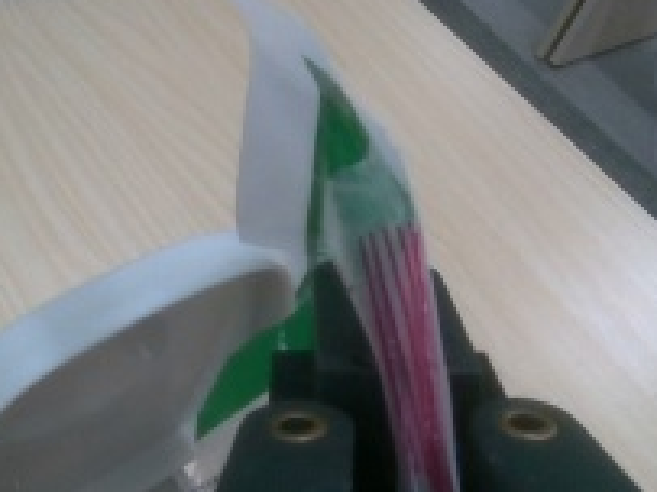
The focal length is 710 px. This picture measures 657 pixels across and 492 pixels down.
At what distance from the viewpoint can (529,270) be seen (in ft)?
1.317

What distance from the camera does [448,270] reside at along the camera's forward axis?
38.6 cm

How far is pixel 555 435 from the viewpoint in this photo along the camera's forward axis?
0.230 feet

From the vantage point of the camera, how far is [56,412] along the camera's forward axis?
0.398 ft

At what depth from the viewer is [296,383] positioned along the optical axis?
3.35 inches

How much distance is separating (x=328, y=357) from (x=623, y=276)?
0.378m

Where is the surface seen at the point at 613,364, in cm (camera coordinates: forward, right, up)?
(37.6, 15.0, -6.3)

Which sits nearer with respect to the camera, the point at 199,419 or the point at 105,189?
the point at 199,419

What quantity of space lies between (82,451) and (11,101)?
0.949 ft

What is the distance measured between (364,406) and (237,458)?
19mm

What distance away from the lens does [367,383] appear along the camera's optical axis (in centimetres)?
8.0

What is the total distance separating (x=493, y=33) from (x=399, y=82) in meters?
1.384

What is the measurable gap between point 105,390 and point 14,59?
0.329 m

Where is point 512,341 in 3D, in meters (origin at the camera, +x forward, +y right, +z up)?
(0.367, 0.095, -0.050)

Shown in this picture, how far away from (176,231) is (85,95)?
0.349 ft

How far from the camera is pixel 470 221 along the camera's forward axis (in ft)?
1.359

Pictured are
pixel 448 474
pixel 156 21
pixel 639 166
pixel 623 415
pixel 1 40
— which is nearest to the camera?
pixel 448 474

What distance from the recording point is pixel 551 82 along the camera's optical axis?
1695mm

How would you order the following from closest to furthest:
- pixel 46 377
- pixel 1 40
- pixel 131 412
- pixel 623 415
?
1. pixel 46 377
2. pixel 131 412
3. pixel 623 415
4. pixel 1 40

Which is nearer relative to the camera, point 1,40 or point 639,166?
point 1,40

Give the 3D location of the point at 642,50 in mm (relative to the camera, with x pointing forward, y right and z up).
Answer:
(1900, 830, 518)

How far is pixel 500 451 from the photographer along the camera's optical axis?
0.220 ft

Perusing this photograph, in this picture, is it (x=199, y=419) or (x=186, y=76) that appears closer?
(x=199, y=419)
